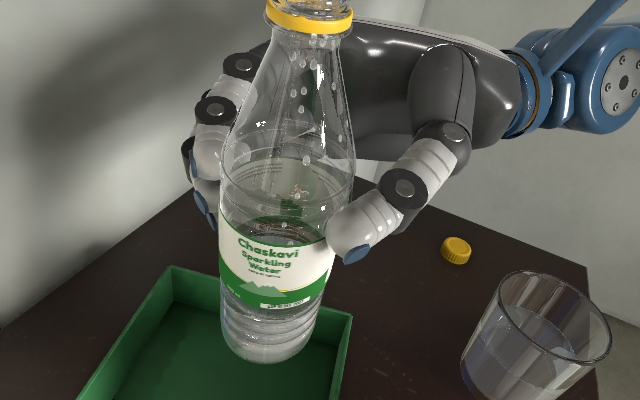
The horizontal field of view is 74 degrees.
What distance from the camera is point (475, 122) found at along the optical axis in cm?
28.8

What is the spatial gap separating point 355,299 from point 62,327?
24.6 cm

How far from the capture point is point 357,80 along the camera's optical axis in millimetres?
267

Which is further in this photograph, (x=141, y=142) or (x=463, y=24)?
(x=463, y=24)

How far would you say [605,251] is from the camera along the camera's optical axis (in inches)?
58.41

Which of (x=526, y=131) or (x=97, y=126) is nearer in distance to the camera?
(x=526, y=131)

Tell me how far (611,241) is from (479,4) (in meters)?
0.915

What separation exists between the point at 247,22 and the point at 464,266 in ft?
1.186

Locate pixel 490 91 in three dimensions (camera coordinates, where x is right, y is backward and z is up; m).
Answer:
(0.110, -0.273, 0.070)

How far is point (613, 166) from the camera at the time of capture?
1.335 meters

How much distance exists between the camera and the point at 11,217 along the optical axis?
30.0cm

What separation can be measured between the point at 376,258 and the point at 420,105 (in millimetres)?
246

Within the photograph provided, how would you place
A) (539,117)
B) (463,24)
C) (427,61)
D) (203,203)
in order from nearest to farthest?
1. (203,203)
2. (427,61)
3. (539,117)
4. (463,24)

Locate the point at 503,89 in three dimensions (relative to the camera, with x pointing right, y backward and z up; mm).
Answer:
(119, -275, 72)

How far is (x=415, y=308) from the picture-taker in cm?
40.6

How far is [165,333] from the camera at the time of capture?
0.340 metres

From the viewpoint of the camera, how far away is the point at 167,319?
13.78 inches

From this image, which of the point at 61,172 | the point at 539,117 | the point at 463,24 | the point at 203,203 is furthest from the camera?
the point at 463,24

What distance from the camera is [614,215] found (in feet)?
4.624

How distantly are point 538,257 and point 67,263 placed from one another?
19.32 inches

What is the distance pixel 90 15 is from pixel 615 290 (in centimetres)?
181.0

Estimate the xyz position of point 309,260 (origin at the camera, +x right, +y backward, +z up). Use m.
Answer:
(-0.005, -0.196, -0.028)

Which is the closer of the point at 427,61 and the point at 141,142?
the point at 427,61
